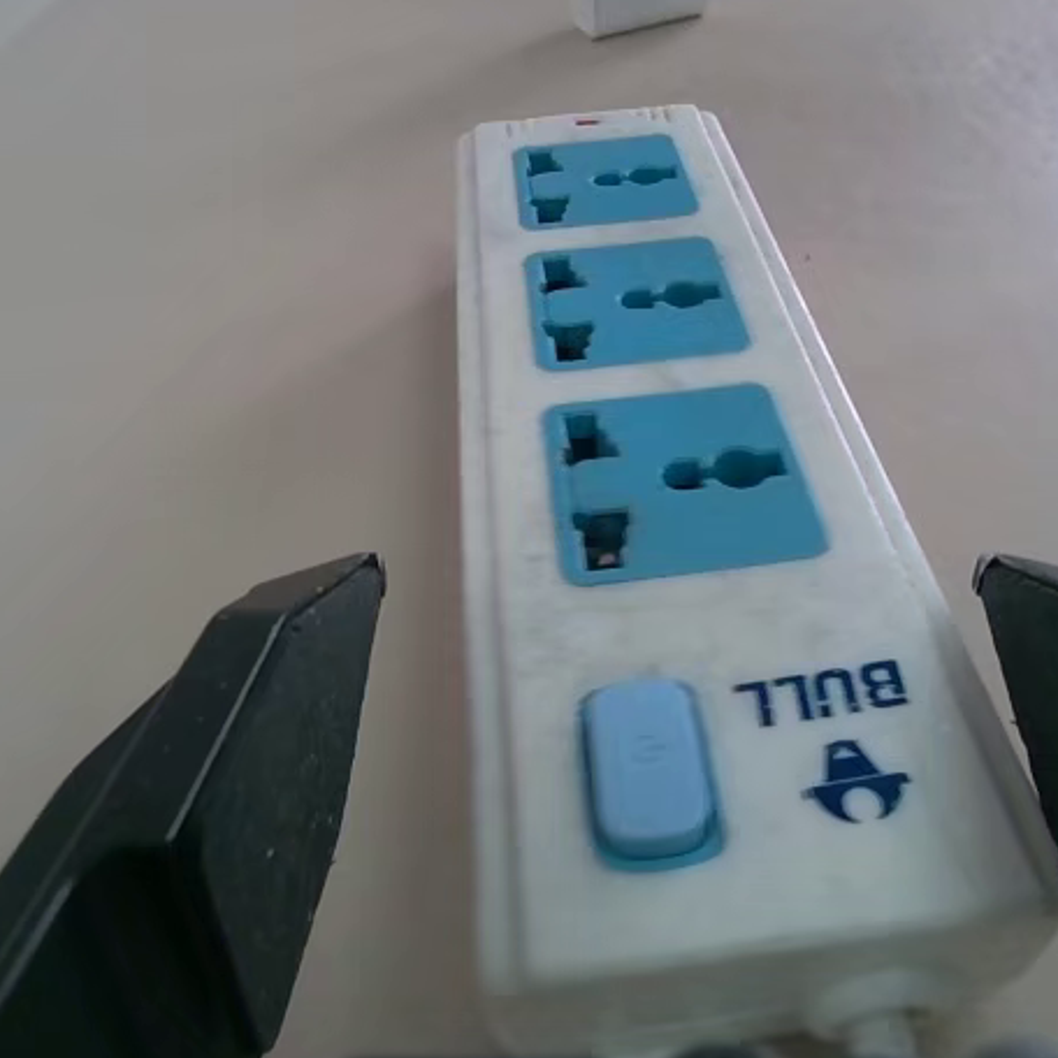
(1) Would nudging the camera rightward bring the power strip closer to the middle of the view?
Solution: yes
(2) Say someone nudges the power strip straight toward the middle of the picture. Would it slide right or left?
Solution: left
